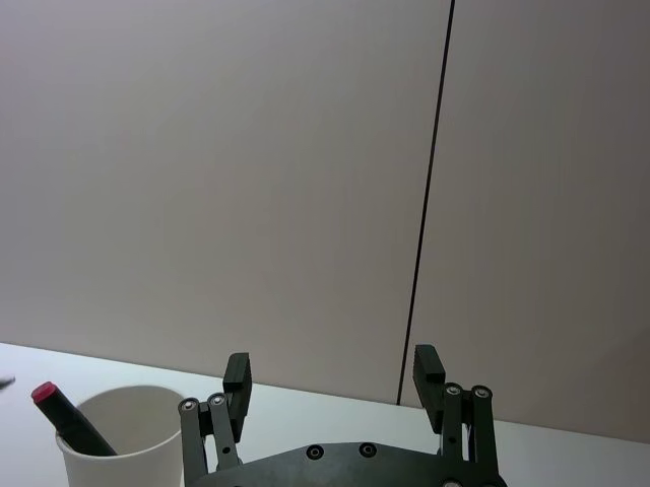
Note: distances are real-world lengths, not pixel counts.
distance pixel column 91, row 41 to pixel column 567, row 244 = 0.60 m
farther from viewpoint pixel column 158, row 107 vs pixel column 54, row 405 = pixel column 158, row 107
camera depth of pixel column 567, row 244 = 0.44 m
pixel column 91, row 41 observed depth = 0.47 m
pixel column 350, row 111 depth (from camera) = 0.45 m
